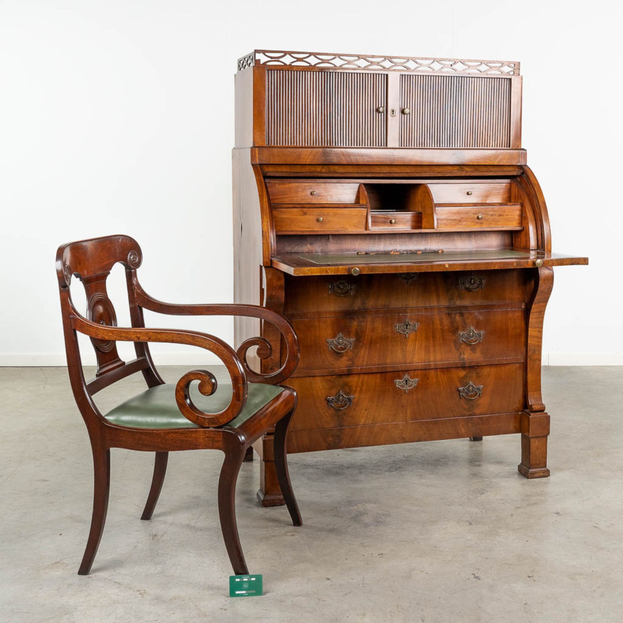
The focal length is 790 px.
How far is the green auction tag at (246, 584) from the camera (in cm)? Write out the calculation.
Endpoints: (229, 586), (263, 585)
True span: about 10.2 cm
Span in the image = sqrt((263 - 229)^2 + (586 - 585)^2) = 34 px
Distance from the camera = focal length * true span / span in the image = 790 * 10.2 / 34 = 237.0 cm
